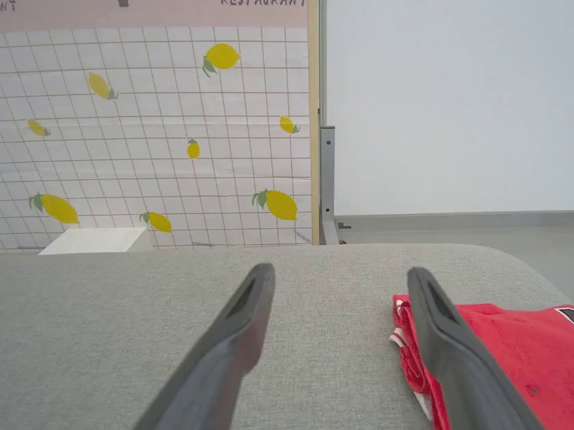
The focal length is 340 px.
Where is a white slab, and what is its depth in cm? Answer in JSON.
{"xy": [81, 240], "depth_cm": 85.6}
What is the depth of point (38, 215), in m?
0.869
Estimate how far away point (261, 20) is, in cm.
68.3
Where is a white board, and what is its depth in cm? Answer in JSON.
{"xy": [506, 103], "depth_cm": 96.7}
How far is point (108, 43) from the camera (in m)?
0.682
